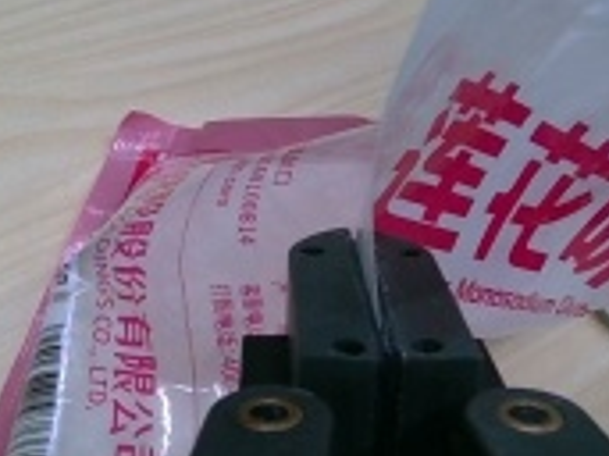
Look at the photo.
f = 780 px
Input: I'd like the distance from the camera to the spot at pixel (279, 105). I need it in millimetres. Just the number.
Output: 251
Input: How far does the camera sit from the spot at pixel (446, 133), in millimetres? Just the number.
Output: 108
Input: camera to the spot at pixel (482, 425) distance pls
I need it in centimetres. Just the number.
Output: 7.1
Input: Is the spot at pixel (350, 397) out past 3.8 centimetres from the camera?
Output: yes
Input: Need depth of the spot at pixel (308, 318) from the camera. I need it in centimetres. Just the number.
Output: 8.8
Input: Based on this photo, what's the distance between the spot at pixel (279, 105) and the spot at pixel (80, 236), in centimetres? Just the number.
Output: 8.3
